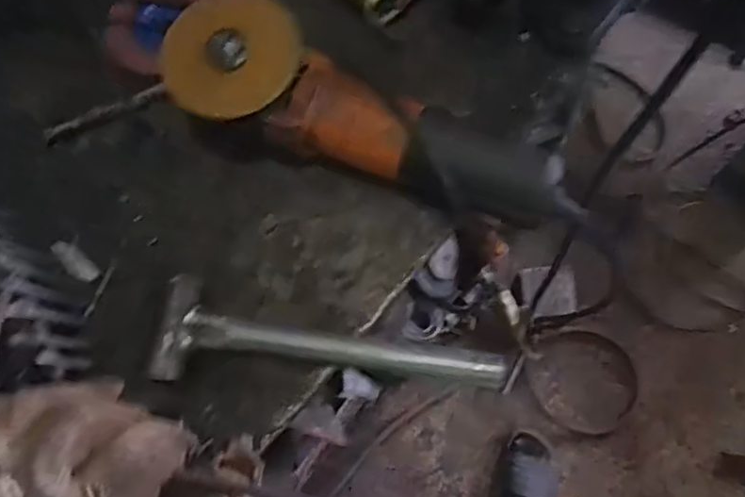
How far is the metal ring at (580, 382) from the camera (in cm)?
130.4
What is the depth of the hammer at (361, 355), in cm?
43.8
